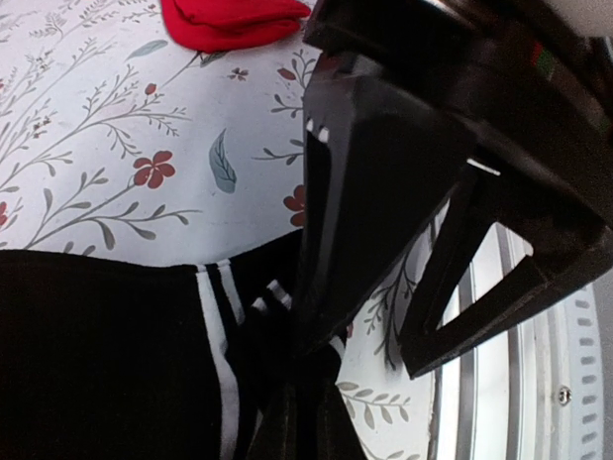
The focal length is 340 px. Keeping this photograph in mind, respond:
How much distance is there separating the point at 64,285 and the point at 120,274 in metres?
0.021

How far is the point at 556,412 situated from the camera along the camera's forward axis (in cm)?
11.7

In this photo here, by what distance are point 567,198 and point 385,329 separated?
79mm

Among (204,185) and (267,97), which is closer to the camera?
(204,185)

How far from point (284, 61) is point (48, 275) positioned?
6.03 inches

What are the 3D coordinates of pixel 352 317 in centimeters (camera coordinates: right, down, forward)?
(1.1, 2.1, 7.9)

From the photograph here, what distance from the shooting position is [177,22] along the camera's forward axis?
15.9 cm

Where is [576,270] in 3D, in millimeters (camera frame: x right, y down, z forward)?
(68, 10, 66)

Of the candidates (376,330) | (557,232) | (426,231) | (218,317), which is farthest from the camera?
(426,231)

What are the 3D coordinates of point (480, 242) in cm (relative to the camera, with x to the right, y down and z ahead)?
(6.3, 0.5, 11.1)

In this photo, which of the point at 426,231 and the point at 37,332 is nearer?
the point at 37,332

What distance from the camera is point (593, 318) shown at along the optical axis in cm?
14.8

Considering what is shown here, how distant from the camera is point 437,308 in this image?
4.30 inches

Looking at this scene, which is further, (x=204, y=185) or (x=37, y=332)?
(x=204, y=185)

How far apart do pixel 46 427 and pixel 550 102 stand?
150 millimetres

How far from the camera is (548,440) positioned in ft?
0.361

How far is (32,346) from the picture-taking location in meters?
0.079

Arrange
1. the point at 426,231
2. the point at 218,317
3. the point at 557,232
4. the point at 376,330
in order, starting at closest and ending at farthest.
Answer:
the point at 557,232 → the point at 218,317 → the point at 376,330 → the point at 426,231

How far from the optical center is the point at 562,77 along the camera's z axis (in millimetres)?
43

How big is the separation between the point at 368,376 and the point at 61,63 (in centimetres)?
21.2

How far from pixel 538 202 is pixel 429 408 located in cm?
8.2

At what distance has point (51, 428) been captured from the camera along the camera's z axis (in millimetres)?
71

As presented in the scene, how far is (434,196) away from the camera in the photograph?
0.175ft
